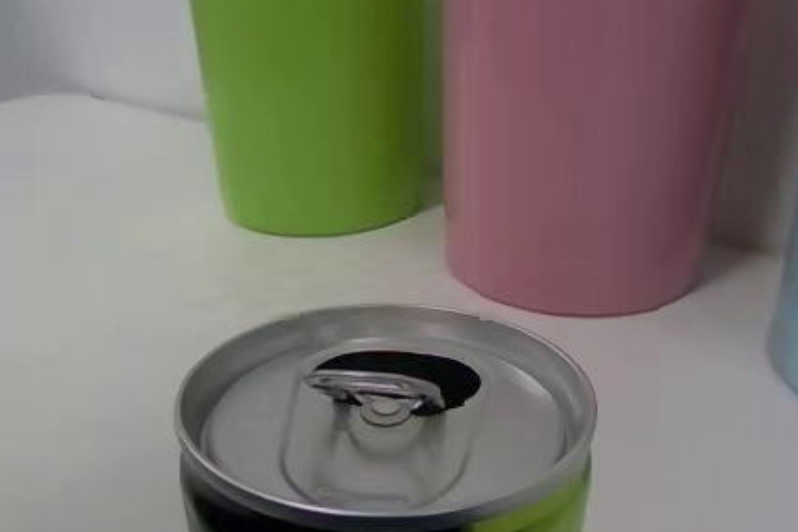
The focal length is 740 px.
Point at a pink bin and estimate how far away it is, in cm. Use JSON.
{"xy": [594, 10], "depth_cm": 31.3}
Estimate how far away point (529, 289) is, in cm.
38.7
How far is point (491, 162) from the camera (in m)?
0.37
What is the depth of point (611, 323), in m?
0.38
